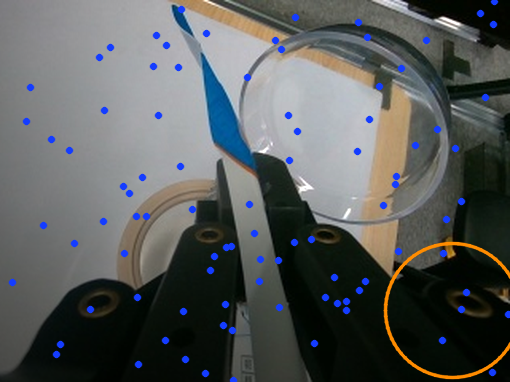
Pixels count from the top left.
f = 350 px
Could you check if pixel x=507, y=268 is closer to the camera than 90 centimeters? yes
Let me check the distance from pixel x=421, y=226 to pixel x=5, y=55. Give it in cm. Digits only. 116.7
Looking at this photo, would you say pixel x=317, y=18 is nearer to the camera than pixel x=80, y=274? no
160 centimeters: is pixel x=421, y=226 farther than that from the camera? no
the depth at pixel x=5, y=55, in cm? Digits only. 25.1
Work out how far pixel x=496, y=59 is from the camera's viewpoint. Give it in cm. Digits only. 152.9
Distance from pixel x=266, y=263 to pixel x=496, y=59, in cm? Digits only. 184.8
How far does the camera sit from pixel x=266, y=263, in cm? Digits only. 8.2
